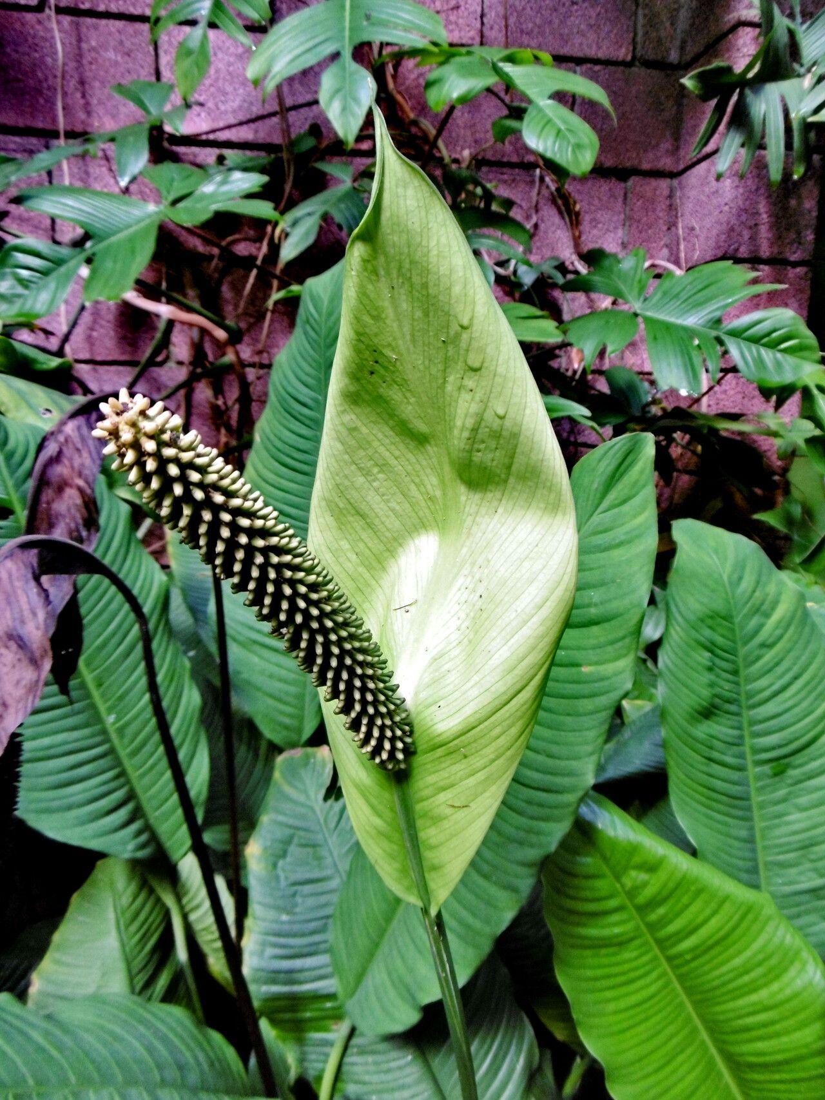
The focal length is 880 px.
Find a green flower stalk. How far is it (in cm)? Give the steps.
Pixel: (262, 568)
Endpoints: (116, 399), (410, 752)
Span in the image = √((410 - 116)² + (752 - 399)²) = 459 px
Physical span ≈ 15.7 cm
Depth = focal length × physical span / span in the image = 880 × 15.7 / 459 = 30.1 cm
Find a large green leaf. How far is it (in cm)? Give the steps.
Pixel: (437, 519)
Endpoints: (376, 112), (448, 893)
Span in the image = √((448 - 376)² + (893 - 112)²) = 784 px
Physical span ≈ 28.5 cm
Depth = focal length × physical span / span in the image = 880 × 28.5 / 784 = 32.0 cm
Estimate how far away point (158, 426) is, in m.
0.275
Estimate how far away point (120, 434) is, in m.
0.272
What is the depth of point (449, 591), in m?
0.328
